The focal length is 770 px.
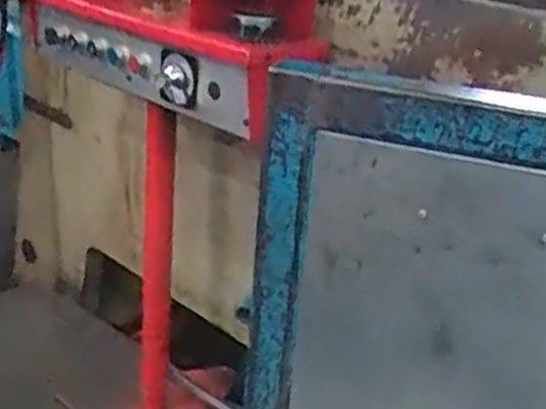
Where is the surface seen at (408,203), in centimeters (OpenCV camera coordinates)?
(9.6, -0.1, 54.7)

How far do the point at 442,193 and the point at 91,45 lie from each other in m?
0.810

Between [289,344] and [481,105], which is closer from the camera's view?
[481,105]

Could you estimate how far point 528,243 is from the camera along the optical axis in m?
0.533

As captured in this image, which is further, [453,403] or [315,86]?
[453,403]

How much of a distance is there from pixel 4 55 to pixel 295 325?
1320 millimetres

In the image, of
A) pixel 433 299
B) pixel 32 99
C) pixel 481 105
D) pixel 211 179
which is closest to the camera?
pixel 481 105

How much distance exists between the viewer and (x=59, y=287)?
1803 millimetres

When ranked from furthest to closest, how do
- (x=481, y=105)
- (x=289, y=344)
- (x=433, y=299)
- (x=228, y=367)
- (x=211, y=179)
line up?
(x=228, y=367) → (x=211, y=179) → (x=289, y=344) → (x=433, y=299) → (x=481, y=105)

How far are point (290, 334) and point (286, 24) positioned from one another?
559 mm

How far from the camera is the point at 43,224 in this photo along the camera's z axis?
1872 millimetres

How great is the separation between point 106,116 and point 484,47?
860 mm

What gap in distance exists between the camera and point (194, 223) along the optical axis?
1.455 meters

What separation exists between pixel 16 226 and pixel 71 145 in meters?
0.361

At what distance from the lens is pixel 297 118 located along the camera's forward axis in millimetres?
559

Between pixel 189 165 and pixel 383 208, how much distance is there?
0.903 m

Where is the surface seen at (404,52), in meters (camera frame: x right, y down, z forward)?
(0.169, -0.196, 0.980)

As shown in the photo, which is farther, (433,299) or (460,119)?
(433,299)

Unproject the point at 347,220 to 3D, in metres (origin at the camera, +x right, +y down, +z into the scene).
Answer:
(0.056, 0.012, 0.577)

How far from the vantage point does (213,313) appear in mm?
1488

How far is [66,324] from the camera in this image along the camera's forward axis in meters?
1.781

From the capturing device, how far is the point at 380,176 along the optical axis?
1.784 ft

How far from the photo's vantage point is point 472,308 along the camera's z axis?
0.573 meters
